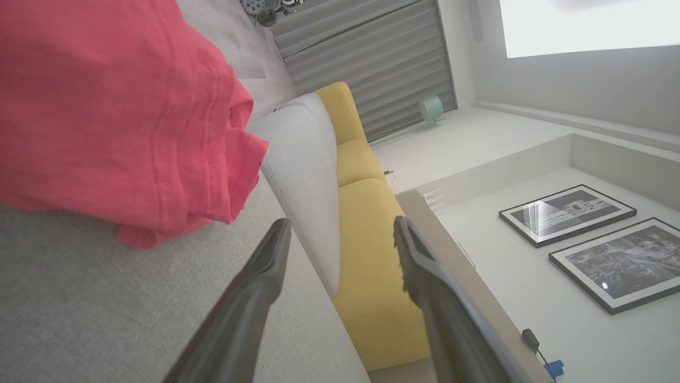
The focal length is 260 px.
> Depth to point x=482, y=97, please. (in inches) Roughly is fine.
136
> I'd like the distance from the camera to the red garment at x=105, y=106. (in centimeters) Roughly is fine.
11
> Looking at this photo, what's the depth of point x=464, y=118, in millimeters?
3223
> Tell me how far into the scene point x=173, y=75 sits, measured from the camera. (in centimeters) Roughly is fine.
13
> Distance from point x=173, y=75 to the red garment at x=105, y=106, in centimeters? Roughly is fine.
4
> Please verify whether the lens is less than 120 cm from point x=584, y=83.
no
